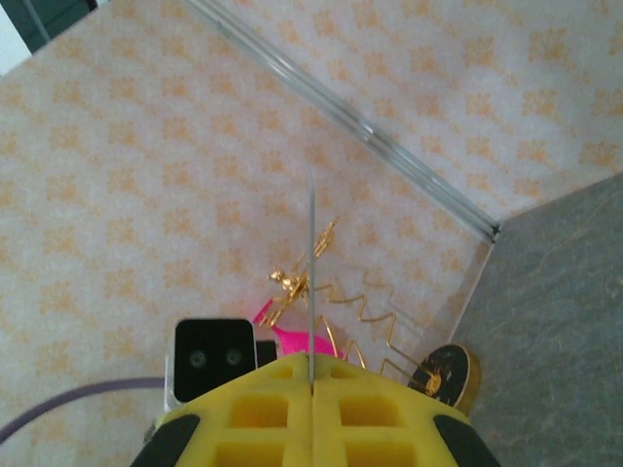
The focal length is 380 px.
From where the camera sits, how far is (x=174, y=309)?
2.120 ft

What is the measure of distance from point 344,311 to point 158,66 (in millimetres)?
616

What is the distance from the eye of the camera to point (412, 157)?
2.753ft

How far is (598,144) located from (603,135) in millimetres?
17

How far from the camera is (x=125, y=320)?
2.036ft

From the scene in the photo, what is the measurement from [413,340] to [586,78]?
0.519 m

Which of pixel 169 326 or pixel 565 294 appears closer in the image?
pixel 565 294

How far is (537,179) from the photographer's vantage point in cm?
69.5

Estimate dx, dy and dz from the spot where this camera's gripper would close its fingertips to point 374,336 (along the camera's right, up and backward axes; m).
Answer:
(0.113, -0.169, -0.641)

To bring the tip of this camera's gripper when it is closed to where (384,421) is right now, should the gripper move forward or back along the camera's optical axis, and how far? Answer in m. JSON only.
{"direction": "back", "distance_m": 0.022}

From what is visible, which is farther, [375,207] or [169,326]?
[375,207]

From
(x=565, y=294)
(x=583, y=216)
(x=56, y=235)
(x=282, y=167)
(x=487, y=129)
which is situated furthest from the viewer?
(x=282, y=167)

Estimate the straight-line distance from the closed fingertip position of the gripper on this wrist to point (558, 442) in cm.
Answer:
42.9

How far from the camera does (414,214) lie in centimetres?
83.3

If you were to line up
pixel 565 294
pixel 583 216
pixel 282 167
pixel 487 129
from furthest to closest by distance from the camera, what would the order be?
pixel 282 167 > pixel 487 129 > pixel 583 216 > pixel 565 294

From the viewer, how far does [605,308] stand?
0.442 m

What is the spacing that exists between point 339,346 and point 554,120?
0.518 metres

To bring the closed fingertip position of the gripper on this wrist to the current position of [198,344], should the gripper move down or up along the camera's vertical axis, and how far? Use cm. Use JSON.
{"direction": "down", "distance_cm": 2.2}

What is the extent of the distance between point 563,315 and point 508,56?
0.377m

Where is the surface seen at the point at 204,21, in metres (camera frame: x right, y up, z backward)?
(-0.241, 0.455, -0.823)

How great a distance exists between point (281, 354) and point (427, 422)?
2.054 ft

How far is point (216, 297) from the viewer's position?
2.204 ft

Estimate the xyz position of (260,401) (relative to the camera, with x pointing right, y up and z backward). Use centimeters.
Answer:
(-1.0, -3.2, -7.1)

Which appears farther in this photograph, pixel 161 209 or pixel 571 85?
pixel 161 209

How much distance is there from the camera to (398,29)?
2.067 ft

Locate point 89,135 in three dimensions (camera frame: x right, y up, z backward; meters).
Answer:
(-0.413, 0.173, -0.689)

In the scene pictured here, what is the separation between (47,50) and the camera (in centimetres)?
71.1
